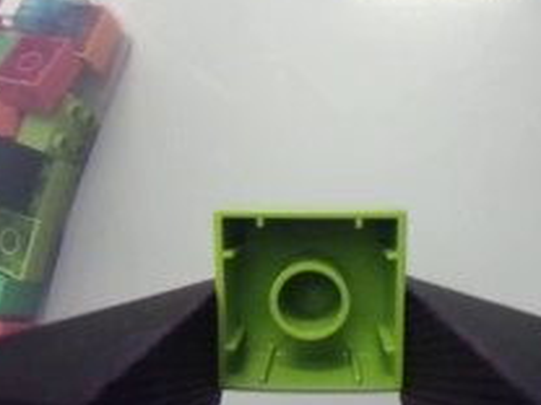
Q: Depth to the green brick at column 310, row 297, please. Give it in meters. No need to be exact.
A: about 0.11 meters
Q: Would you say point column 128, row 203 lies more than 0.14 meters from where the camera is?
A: yes
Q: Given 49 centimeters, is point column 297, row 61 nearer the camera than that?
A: yes
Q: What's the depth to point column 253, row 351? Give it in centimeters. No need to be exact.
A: about 11 centimeters
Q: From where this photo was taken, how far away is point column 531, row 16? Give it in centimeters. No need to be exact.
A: about 25 centimeters
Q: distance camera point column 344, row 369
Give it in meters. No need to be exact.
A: about 0.11 meters
